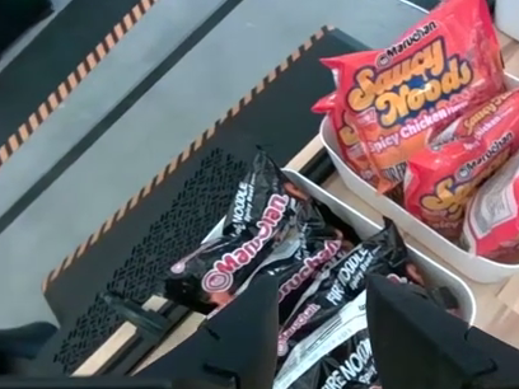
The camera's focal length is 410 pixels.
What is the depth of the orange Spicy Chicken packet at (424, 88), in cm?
30.9
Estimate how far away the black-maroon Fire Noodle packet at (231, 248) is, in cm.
32.4
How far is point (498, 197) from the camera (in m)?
0.26
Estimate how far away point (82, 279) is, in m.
1.45
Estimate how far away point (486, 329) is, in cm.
33.7
